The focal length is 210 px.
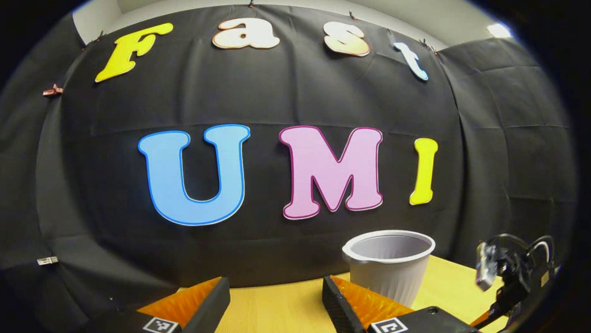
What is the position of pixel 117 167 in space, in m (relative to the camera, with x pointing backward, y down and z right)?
(-0.346, -0.013, -0.427)

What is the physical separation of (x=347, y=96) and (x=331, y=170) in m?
0.223

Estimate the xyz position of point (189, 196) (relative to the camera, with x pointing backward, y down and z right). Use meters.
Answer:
(-0.394, 0.071, -0.233)

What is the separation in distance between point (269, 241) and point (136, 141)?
0.423 m

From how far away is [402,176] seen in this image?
53.7 cm

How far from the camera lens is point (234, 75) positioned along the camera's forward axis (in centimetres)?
41.3

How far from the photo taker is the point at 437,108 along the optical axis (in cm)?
57.9

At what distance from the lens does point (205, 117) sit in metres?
0.399

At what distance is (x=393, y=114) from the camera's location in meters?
0.524

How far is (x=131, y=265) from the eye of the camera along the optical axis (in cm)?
36.2

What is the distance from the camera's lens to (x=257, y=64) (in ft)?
1.395

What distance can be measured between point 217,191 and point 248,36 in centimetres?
45.7

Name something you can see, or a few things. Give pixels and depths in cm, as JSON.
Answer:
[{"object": "white ribbed garbage bin", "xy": [388, 263], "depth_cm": 24.6}]

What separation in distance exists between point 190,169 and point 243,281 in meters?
0.357

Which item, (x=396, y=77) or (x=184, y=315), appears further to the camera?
(x=396, y=77)

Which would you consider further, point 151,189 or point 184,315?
point 151,189

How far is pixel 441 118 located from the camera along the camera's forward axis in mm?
583
